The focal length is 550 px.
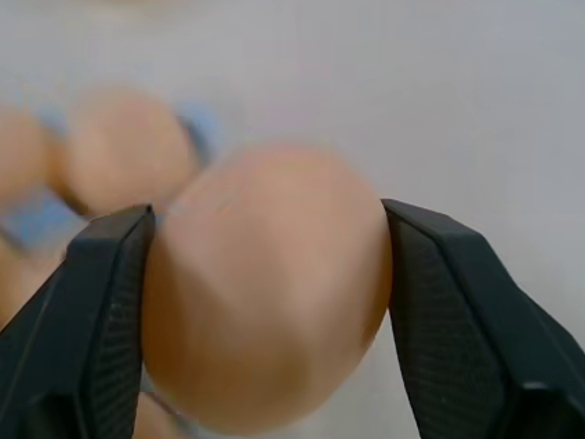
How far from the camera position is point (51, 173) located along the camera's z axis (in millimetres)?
144

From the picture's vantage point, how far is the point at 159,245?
0.089 metres

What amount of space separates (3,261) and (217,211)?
0.232 ft

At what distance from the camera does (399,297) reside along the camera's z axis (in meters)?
0.093

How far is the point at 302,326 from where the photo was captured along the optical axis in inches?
3.28

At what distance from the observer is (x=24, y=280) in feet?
0.413

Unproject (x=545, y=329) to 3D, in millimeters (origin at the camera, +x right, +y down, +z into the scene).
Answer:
(29, 13, 67)

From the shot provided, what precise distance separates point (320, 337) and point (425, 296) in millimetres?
17

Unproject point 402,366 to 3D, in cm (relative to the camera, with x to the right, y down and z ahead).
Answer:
(1.7, 2.4, 9.1)

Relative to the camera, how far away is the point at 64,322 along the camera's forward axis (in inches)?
2.47

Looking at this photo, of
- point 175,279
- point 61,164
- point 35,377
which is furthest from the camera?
point 61,164

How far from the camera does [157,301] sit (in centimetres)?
8.4

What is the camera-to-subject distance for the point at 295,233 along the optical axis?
0.284ft

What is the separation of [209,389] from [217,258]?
0.020m

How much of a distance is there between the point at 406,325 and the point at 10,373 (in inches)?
2.30

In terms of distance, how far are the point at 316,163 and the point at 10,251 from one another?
0.272 feet

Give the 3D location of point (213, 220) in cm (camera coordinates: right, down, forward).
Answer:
(-1.3, 0.0, 8.8)

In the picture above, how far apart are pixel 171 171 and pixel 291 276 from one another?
0.246 feet

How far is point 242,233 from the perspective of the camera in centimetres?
8.6

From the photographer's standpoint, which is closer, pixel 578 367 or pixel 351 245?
pixel 578 367

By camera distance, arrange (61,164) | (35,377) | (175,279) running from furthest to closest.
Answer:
1. (61,164)
2. (175,279)
3. (35,377)

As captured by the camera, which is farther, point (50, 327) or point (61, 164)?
point (61, 164)

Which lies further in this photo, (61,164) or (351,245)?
(61,164)
